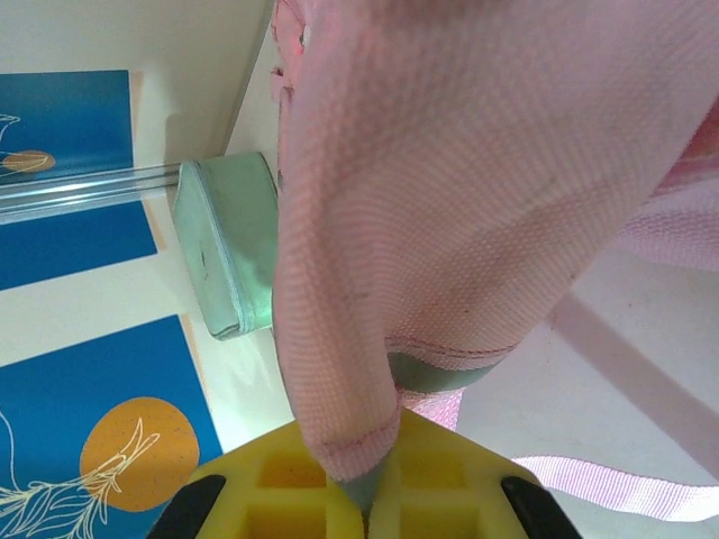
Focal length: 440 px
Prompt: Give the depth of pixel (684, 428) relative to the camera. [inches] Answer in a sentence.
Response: From the lens, pixel (684, 428) is about 7.9 inches away.

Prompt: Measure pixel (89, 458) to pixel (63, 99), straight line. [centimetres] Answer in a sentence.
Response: The vector from pixel (89, 458) to pixel (63, 99) has a length of 48.9 centimetres.

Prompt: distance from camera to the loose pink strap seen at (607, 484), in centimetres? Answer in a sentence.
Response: Along the camera's viewing axis, the loose pink strap seen at (607, 484) is 22.5 centimetres out.

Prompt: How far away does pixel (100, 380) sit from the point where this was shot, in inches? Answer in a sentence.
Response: The range from the camera to pixel (100, 380) is 26.0 inches.

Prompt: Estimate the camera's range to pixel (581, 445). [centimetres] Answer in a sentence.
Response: In this image, the depth of pixel (581, 445) is roughly 25.0 centimetres.

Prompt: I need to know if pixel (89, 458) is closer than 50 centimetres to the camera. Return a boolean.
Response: false

